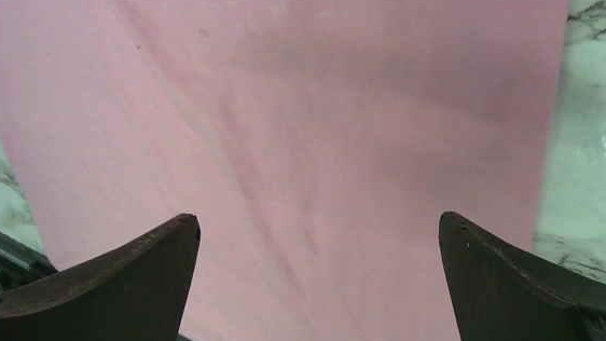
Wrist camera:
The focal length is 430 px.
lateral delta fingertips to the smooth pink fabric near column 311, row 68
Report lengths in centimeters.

left by 0.5

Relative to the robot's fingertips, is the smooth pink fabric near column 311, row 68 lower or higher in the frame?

higher

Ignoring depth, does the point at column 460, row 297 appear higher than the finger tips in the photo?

no

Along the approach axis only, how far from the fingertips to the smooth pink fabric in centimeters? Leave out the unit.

9.6

